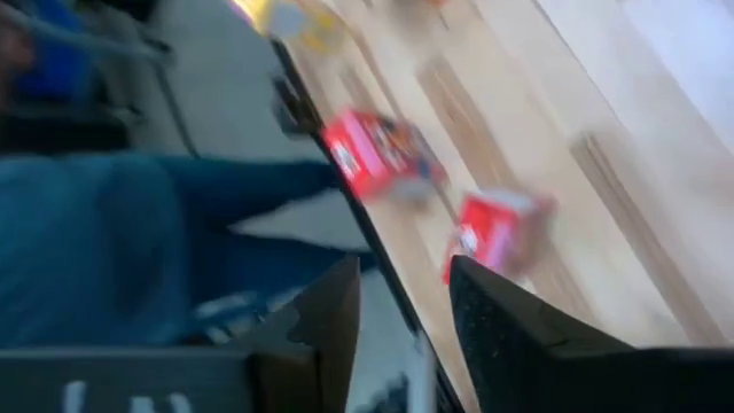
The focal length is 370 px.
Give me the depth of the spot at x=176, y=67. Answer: 2.04 m
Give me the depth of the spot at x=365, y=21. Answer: 0.45 m
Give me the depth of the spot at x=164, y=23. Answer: 2.08 m
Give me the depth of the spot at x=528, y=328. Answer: 0.06 m
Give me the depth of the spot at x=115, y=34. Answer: 2.20 m
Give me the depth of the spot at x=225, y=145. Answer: 1.80 m
